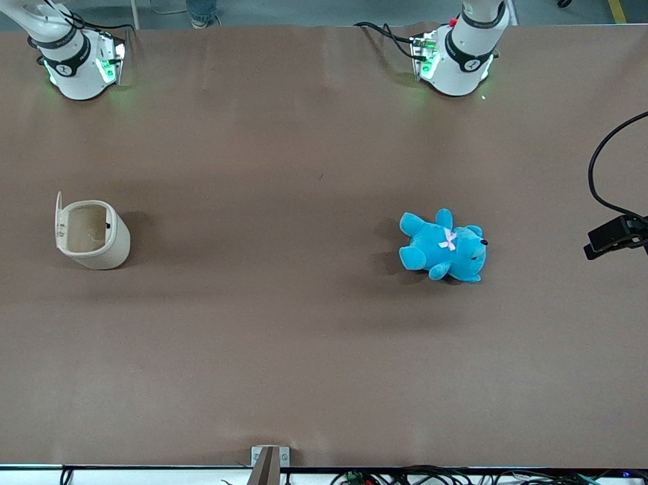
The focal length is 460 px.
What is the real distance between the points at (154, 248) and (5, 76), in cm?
72.3
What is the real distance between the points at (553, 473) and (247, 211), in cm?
87.3
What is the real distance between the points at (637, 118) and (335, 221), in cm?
88.7
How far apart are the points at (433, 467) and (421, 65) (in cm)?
104.0
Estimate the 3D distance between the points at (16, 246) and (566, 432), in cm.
132.7
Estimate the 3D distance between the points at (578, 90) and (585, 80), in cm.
4.9
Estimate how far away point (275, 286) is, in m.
1.093
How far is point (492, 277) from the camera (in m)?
1.086
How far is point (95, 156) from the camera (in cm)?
123.1
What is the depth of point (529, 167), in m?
1.193
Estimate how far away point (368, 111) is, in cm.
126.6
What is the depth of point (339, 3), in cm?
245.5
